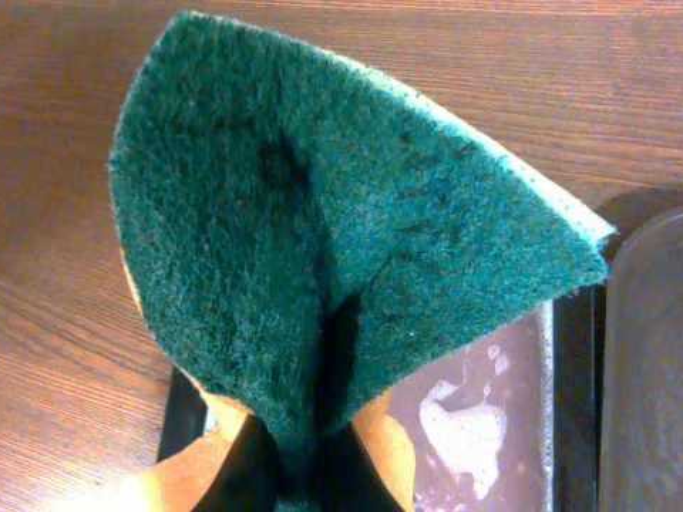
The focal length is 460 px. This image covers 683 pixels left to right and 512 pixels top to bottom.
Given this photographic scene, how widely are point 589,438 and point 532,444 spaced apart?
0.079ft

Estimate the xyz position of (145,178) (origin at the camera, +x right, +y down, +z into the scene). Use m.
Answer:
(-0.033, -0.013, 0.074)

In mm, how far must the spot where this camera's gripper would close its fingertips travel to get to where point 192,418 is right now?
182

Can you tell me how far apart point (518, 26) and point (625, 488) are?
256 millimetres

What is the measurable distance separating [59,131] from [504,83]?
320 millimetres

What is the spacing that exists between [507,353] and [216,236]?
0.194 metres

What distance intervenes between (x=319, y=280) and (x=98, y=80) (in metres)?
0.352

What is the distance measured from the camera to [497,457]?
0.221m

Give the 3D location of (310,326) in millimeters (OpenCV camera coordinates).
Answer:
(-5, 12, 80)

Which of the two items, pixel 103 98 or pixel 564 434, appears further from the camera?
pixel 103 98

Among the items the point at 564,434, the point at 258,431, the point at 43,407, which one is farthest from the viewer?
the point at 43,407

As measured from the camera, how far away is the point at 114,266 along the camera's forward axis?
0.972ft

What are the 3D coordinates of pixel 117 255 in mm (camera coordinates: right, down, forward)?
(-150, -1, 298)

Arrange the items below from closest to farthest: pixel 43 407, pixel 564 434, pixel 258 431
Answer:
pixel 258 431 → pixel 564 434 → pixel 43 407

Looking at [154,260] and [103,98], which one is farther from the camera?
[103,98]

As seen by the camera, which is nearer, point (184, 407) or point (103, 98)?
point (184, 407)

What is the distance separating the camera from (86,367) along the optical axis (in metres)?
0.280

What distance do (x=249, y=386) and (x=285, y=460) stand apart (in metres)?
0.014

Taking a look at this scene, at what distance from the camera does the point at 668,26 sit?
0.274 meters

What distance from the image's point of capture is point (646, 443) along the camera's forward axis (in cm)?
21.5

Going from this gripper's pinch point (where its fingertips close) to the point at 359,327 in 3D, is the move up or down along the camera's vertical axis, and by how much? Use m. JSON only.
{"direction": "up", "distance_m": 0.022}

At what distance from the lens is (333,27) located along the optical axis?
317mm

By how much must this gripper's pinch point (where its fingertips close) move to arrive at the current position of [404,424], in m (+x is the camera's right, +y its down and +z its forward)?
(0.040, 0.050, 0.138)

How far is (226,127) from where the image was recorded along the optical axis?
7.4 cm

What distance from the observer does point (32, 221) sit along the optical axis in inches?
12.59

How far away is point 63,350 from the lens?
0.287 m

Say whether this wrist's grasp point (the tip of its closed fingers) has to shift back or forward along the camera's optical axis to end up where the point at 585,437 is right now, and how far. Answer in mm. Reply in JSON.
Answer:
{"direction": "forward", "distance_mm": 122}
